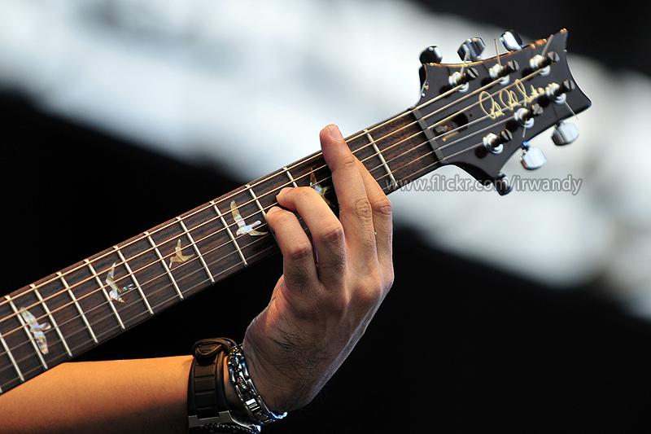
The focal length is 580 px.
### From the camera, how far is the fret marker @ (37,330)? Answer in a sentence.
The z-distance from the camera to the fret marker @ (37,330) is 356 millimetres.

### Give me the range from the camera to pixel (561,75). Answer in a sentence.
From where the picture was taken, pixel (561,75) is about 430 millimetres away.

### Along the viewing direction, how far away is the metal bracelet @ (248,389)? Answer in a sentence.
The metal bracelet @ (248,389) sits 418 millimetres from the camera.

